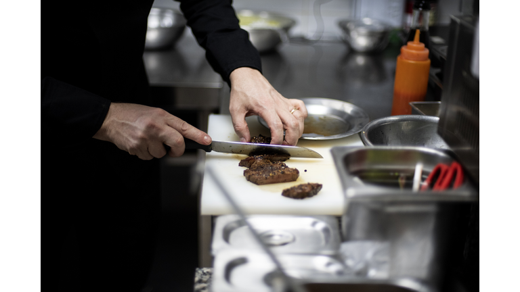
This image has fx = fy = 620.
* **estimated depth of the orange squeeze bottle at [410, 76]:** 1.171 meters
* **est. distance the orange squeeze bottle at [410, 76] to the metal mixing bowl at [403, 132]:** 0.159 meters
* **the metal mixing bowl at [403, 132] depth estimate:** 1.061 meters
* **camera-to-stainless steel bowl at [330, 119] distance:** 1.258 meters
